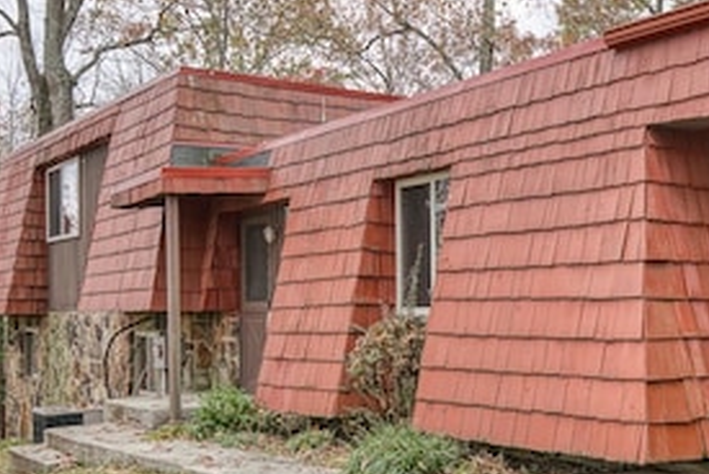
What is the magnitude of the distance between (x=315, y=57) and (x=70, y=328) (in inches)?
374

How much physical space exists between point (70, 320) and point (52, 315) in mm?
1041

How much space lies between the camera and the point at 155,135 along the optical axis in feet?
37.4

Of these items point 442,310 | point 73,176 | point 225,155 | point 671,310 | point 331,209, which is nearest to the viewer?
point 671,310

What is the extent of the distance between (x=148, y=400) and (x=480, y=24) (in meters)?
11.4

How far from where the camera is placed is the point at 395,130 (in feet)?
27.4

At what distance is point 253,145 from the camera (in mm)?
11428

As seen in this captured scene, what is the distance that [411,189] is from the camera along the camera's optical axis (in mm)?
8434

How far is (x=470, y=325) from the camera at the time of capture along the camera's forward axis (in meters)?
6.88

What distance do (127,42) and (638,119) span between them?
16.3 meters

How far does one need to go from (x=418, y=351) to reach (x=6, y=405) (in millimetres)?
12019

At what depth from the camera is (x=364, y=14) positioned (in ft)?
68.9

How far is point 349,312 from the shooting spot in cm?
841

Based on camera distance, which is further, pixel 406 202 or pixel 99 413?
pixel 99 413

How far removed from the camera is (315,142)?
9.57m

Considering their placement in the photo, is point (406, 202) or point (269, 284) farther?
point (269, 284)

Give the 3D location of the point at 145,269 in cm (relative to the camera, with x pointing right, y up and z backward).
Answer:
(-228, -38, -1117)

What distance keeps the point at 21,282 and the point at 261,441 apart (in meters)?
7.91

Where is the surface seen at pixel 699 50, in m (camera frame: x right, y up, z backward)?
(2.00, 1.08, -5.44)

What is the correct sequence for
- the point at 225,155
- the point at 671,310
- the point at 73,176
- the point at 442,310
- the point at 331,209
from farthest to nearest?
the point at 73,176 → the point at 225,155 → the point at 331,209 → the point at 442,310 → the point at 671,310

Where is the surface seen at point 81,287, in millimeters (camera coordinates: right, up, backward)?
(-3662, -714, -13792)

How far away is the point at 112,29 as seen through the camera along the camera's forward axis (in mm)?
21068

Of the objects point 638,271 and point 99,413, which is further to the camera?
point 99,413
